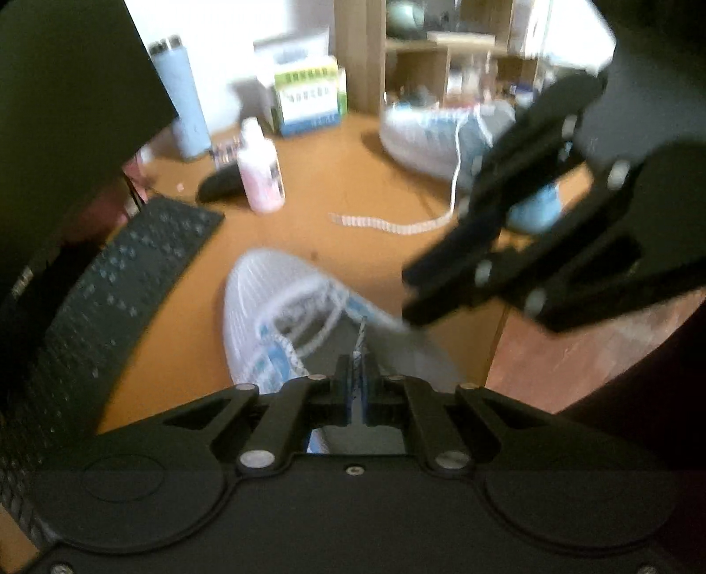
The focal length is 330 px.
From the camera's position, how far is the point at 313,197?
0.392 metres

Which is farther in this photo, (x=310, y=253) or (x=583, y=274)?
(x=310, y=253)

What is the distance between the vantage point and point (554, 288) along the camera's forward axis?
3.34 inches

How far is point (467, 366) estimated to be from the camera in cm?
25.3

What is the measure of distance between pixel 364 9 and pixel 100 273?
0.540 meters

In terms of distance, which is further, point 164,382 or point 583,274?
point 164,382

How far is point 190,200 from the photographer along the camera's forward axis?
40.6 centimetres

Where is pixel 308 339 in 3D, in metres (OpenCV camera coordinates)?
(-0.025, 0.030, 0.187)

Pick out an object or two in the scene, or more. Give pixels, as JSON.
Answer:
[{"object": "loose lace", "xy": [389, 224]}]

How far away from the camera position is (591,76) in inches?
3.80

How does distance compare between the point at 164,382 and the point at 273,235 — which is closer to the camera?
the point at 164,382

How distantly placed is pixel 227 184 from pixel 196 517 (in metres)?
0.404

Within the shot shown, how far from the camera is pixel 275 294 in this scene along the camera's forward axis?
0.227 meters

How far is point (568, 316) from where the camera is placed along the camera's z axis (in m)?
0.083

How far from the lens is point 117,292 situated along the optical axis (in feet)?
0.926

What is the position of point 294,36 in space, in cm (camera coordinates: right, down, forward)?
(-9.9, -42.0, 43.0)

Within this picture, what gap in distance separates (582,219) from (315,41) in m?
0.569

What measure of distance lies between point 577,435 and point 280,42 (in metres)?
0.606
